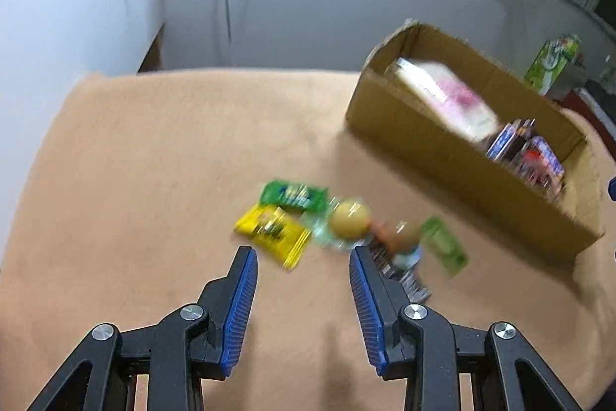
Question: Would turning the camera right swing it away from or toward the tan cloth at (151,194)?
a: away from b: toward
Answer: a

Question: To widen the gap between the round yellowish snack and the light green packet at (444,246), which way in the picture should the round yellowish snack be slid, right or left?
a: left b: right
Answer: a

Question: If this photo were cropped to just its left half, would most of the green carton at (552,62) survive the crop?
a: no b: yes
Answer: a

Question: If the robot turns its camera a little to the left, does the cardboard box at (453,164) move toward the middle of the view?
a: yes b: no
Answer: b

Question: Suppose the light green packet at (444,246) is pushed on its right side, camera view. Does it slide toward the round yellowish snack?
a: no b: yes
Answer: b

